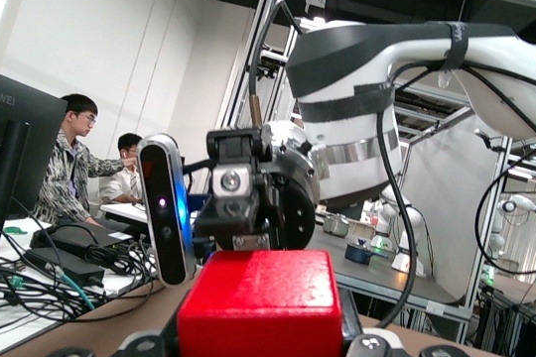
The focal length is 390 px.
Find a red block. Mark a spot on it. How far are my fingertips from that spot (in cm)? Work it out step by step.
Where the fingertips would meet: pixel (267, 309), depth ~ 16.4 cm
Red block: pixel (259, 317), depth ~ 11.1 cm
Ahead = object depth - fingertip depth = 11.1 - 16.4 = -5.3 cm
Right of the fingertips ~ 0.1 cm
Down from the fingertips ~ -1.8 cm
Distance = sqrt(ahead**2 + right**2 + down**2) = sqrt((-5.3)**2 + 0.1**2 + (-1.8)**2) = 5.6 cm
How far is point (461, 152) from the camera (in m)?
2.362
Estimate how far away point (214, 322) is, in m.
0.111
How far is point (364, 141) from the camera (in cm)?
37.1
